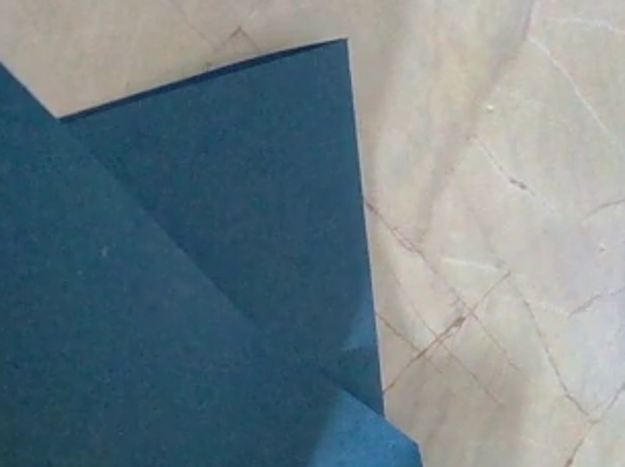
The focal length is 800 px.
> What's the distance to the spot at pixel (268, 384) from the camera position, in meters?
About 0.089 m.
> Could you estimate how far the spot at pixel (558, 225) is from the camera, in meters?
It's about 0.137 m away.
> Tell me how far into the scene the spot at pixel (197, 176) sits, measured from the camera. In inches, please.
Its depth is about 3.1 in.
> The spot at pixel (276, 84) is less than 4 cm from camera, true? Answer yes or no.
No.
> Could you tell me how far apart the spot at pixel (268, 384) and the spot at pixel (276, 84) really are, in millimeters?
About 33 mm, straight-line.
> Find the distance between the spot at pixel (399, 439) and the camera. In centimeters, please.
10.9 cm.
